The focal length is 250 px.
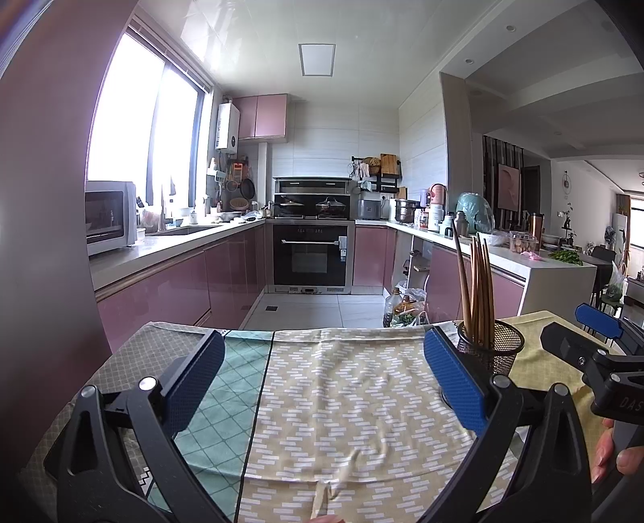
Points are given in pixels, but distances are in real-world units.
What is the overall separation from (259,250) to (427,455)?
7.997 ft

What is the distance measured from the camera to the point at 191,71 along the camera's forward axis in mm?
1485

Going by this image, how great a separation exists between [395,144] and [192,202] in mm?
2495

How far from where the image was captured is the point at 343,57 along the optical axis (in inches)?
64.44

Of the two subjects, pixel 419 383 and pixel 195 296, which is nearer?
pixel 419 383

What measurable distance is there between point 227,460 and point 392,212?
8.460ft

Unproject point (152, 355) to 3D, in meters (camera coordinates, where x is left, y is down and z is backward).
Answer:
(0.275, 0.153, -0.304)

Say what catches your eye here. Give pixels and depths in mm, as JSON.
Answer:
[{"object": "oven", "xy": [310, 258], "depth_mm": 2569}, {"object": "patterned cloth", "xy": [346, 386], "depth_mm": 297}]

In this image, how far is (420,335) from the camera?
0.419 m

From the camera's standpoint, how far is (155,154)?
147.5 cm

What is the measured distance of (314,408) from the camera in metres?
0.255

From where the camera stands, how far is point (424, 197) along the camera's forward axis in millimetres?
2015

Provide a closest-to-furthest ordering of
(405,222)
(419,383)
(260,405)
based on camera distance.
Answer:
(260,405) → (419,383) → (405,222)

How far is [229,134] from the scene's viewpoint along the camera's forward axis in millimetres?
2266

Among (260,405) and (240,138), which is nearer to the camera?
(260,405)

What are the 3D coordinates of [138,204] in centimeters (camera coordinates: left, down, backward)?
(114.9, -34.5, -118.5)

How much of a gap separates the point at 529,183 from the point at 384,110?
107.81 inches

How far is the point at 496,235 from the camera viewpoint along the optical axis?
1014mm
